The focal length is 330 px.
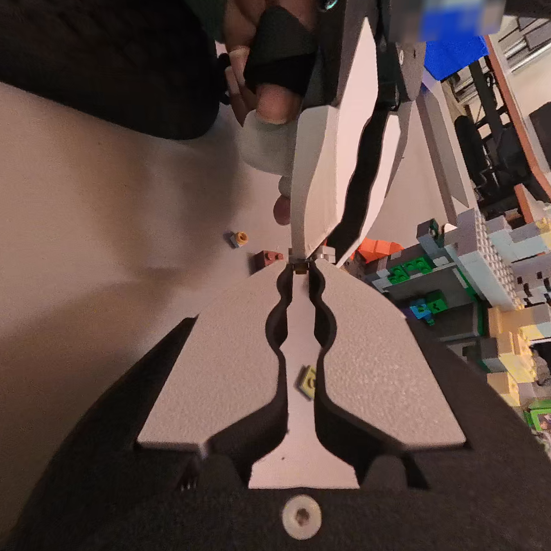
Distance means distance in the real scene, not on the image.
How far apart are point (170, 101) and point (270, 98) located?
77mm

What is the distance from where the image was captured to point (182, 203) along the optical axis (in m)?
0.188

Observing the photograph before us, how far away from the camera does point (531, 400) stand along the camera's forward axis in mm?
493

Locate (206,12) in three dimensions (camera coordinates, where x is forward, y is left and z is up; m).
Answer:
(0.187, 0.036, 0.142)

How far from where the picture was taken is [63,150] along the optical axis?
0.157 meters

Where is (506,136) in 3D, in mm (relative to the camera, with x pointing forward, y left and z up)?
(1615, -1195, 712)

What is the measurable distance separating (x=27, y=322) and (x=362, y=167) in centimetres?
15.2

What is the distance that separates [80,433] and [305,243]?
0.299ft

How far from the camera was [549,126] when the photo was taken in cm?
220.4

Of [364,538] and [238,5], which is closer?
[364,538]

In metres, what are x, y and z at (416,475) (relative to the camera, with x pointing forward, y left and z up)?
(0.057, -0.026, -0.036)

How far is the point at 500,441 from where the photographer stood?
5.9 cm

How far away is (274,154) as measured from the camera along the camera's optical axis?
14.4 centimetres

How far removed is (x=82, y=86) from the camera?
15.9 cm

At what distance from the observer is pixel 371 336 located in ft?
0.283

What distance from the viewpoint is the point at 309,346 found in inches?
8.50

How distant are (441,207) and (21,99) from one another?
48.8 cm

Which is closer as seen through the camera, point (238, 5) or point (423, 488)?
point (423, 488)

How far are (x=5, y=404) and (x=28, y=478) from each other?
26 mm

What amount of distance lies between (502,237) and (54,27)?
275 mm
